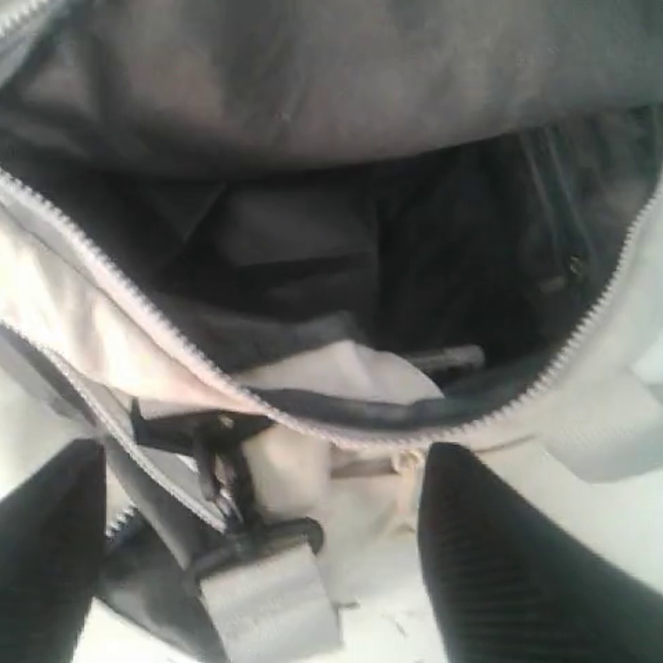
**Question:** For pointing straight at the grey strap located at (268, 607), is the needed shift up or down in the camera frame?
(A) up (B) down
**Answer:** B

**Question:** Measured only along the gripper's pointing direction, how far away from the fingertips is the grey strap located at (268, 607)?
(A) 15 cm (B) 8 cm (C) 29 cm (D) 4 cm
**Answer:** B

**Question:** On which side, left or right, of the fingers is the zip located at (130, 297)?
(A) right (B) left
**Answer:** B

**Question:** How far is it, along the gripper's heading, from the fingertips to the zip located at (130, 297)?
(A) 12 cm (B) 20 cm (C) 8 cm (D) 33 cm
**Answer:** C

